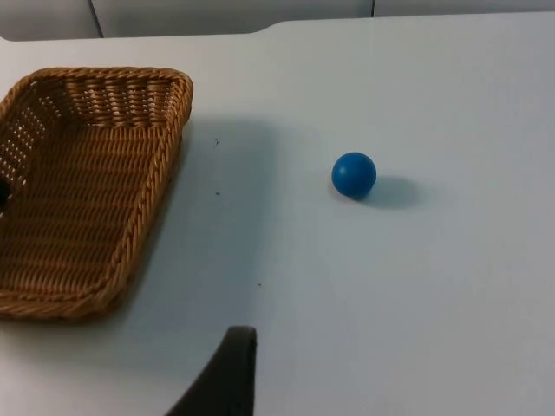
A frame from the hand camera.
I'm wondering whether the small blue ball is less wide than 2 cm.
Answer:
Nope.
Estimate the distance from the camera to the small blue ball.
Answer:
50 cm.
